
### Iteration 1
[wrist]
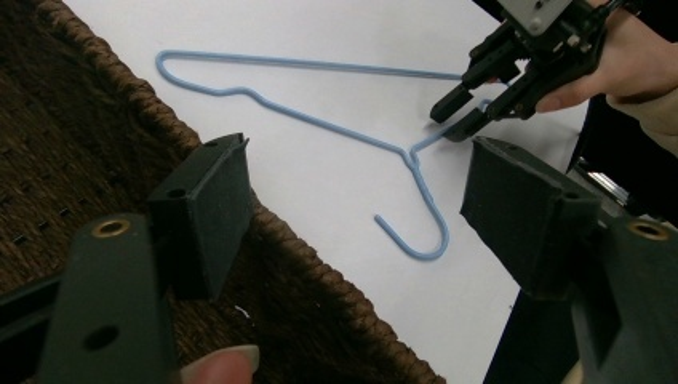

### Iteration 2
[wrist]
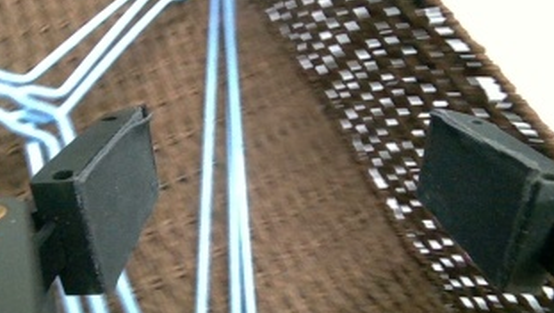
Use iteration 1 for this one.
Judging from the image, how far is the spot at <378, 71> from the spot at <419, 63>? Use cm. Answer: approx. 6.5cm
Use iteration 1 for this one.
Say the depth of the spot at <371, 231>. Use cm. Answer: approx. 26.2cm
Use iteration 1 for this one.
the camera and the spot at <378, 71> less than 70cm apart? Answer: yep
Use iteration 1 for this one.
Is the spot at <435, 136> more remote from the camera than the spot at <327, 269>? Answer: yep
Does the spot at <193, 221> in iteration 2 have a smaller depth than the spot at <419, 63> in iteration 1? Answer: yep
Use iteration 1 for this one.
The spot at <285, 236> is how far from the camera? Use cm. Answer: approx. 10.5cm
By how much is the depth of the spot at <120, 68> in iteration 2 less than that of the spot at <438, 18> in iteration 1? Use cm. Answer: 21.2cm
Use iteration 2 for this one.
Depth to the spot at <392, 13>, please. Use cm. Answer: approx. 22.0cm
